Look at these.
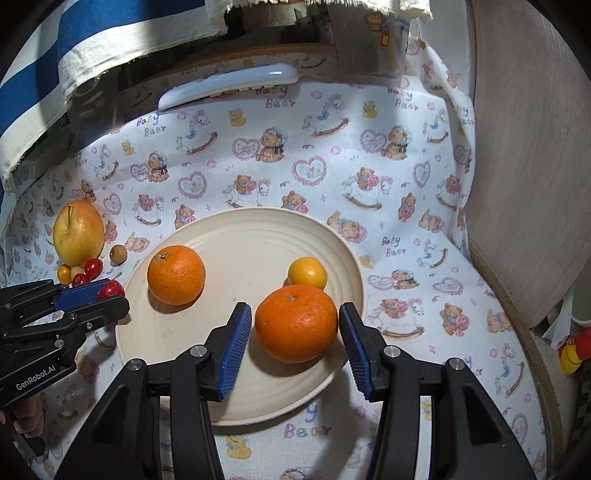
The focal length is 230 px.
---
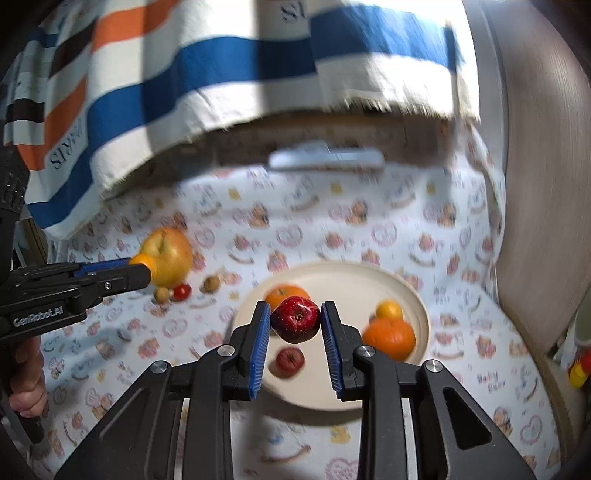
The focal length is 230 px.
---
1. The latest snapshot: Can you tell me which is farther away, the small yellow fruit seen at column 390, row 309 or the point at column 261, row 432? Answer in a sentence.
The more distant is the small yellow fruit seen at column 390, row 309.
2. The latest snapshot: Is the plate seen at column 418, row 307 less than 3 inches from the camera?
no
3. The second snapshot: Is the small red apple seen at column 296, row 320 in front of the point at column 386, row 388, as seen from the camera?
no
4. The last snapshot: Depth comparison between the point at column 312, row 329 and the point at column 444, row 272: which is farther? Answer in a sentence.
The farther one is the point at column 444, row 272.
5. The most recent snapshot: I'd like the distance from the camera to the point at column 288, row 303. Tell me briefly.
Somewhere near 4.7 inches.
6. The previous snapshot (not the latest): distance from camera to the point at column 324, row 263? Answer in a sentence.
The point at column 324, row 263 sits about 7.4 inches away.
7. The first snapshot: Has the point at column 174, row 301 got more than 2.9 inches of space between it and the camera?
yes
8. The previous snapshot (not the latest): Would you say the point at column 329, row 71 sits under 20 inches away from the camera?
yes
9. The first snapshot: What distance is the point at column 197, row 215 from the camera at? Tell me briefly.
Estimated at 9.8 inches.
